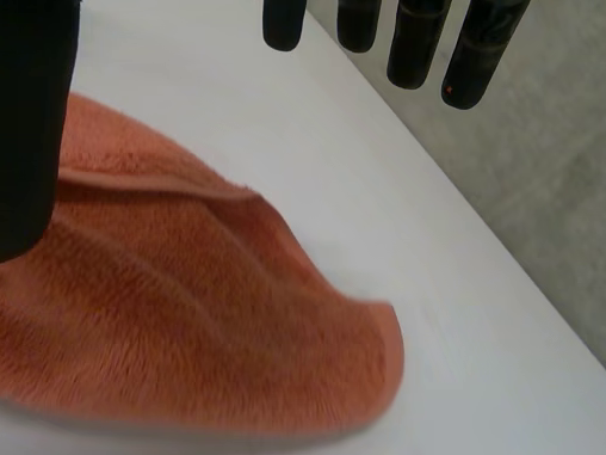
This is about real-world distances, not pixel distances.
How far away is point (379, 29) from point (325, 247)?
507 millimetres

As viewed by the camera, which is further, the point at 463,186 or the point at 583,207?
the point at 463,186

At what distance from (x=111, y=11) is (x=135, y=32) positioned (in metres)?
0.029

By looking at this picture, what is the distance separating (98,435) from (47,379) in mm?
27

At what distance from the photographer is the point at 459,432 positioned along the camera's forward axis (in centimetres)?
27.0

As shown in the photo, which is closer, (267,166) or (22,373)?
(22,373)

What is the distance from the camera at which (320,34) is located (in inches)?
29.64

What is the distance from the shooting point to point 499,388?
32.8 cm

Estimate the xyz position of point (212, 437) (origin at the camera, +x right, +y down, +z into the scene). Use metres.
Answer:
(-0.033, 0.077, 0.173)

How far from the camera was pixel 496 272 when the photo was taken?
0.478m

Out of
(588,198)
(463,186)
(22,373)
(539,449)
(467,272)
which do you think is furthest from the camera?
(463,186)

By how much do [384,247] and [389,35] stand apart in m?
0.448

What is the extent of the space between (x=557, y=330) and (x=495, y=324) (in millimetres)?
124

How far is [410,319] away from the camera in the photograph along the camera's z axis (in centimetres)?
32.0

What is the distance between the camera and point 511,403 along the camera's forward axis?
32.6 centimetres

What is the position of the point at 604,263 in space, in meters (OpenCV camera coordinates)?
(0.300, 0.035, 0.492)

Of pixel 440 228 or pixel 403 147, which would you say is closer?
pixel 440 228

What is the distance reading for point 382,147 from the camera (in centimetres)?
53.9

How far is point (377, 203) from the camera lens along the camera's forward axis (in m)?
0.419

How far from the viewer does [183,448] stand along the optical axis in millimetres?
162

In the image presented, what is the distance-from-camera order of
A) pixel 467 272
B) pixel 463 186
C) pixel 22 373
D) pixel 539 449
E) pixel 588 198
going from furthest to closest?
pixel 463 186, pixel 588 198, pixel 467 272, pixel 539 449, pixel 22 373

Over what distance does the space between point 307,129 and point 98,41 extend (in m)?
0.197

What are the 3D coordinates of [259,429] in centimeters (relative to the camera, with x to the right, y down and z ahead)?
(-1.7, 7.7, 18.2)
